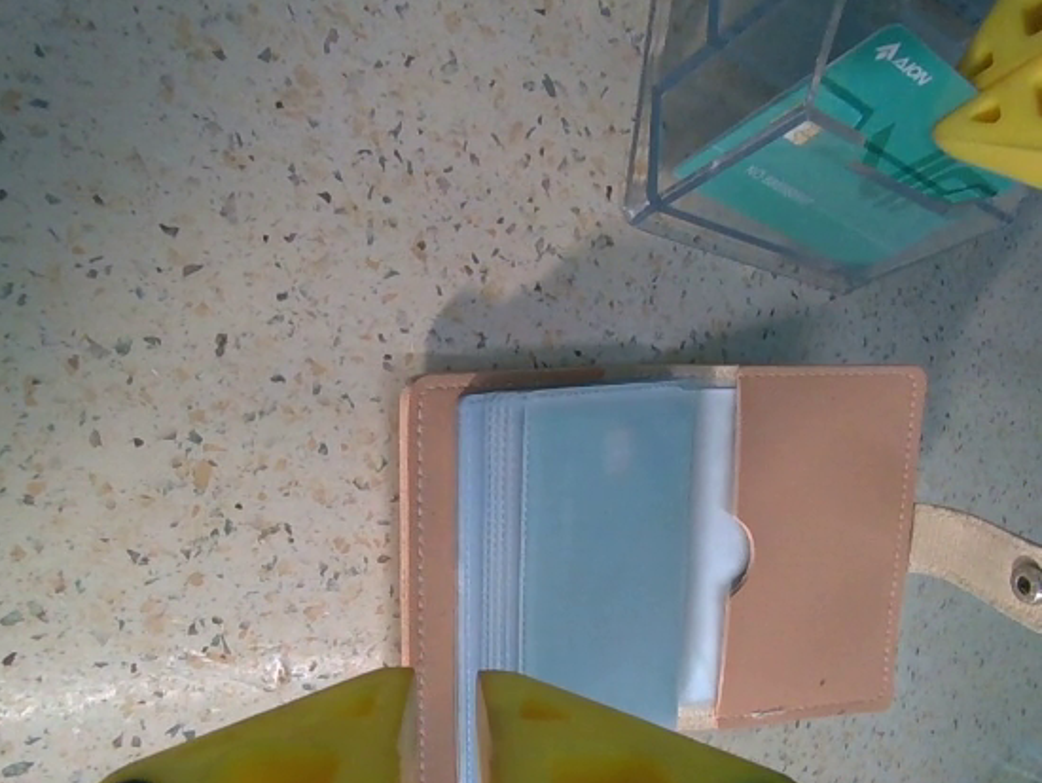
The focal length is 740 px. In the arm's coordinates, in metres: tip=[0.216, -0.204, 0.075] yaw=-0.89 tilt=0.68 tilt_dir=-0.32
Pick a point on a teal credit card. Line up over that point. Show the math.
Teal credit card: at (851, 148)
Going straight down, the gripper lands at: (264, 577)
Offset right in the picture: about 0.126 m
Offset up in the picture: about 0.090 m
Picture right, in the arm's axes = (cos(yaw), sin(yaw)) = (cos(-0.89), sin(-0.89)) = (0.629, -0.777)
Picture up, in the arm's axes = (-sin(yaw), cos(yaw)) = (0.777, 0.629)
Move = offset right * picture right + offset up * picture up = 0.126 * (0.629, -0.777) + 0.090 * (0.777, 0.629) = (0.149, -0.041) m
Target = tip + move = (0.216, -0.204) + (0.149, -0.041) = (0.365, -0.245) m
Length of the move = sqrt(0.149^2 + (-0.041)^2) = 0.155 m
Lined up before the move (within 0.02 m)? 0.155 >= 0.02, so no
